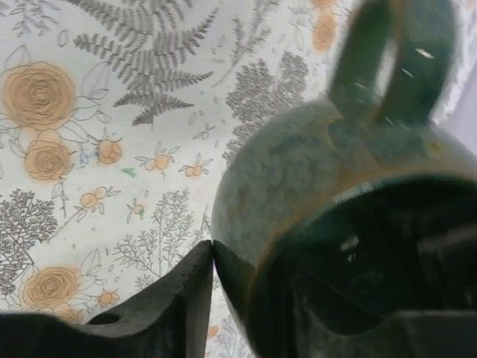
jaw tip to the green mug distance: 2.3 inches.
